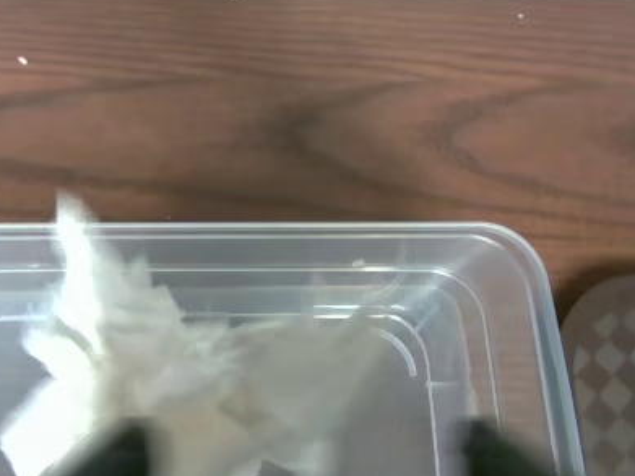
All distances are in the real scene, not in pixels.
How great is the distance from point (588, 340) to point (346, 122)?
0.546 ft

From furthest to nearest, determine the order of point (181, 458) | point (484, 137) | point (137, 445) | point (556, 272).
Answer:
point (484, 137) → point (556, 272) → point (181, 458) → point (137, 445)

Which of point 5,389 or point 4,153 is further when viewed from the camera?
point 4,153

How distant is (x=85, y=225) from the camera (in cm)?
26.3

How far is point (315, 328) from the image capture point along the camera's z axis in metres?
0.245

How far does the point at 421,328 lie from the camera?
25.2cm

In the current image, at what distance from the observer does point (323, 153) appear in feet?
0.941

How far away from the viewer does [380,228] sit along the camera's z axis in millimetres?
273

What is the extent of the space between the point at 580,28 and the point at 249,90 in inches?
8.03

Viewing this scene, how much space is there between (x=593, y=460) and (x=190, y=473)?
0.594 ft

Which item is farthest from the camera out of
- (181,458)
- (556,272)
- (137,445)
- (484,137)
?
(484,137)

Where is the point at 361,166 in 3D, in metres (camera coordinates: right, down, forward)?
(0.023, -0.038, 0.285)

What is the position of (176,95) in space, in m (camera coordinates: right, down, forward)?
(-0.079, -0.079, 0.294)

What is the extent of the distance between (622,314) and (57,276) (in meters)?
0.275

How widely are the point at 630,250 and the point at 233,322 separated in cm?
20.8

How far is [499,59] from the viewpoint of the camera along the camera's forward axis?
31.4cm

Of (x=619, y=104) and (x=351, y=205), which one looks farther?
(x=619, y=104)

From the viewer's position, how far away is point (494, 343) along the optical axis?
256 millimetres

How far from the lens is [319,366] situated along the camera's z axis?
0.238 metres

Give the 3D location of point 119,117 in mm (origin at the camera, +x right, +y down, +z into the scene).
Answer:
(-108, -66, 287)

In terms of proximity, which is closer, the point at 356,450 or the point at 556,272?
the point at 356,450

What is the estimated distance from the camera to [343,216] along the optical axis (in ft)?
0.900

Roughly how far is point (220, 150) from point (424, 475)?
0.189 meters
